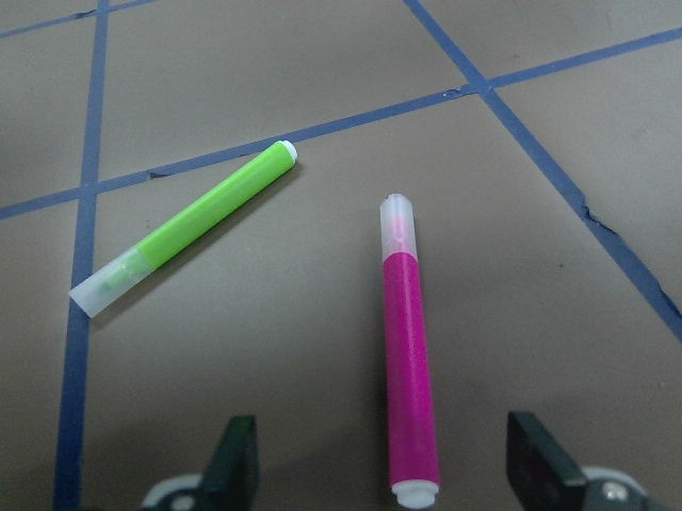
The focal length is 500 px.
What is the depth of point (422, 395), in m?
0.177
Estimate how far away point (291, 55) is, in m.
0.352
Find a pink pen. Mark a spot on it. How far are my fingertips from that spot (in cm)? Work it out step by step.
Where the fingertips would meet: pixel (379, 433), depth ≈ 16.0 cm
Pink pen: pixel (412, 460), depth ≈ 16.2 cm
Forward = object depth - fingertip depth = 16.2 - 16.0 = 0.2 cm
Right of the fingertips ≈ 1.1 cm
Down from the fingertips ≈ 0.9 cm
Straight-line distance = sqrt(forward^2 + right^2 + down^2) = sqrt(0.2^2 + 1.1^2 + 0.9^2) = 1.4 cm
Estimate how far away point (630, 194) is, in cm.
23.8
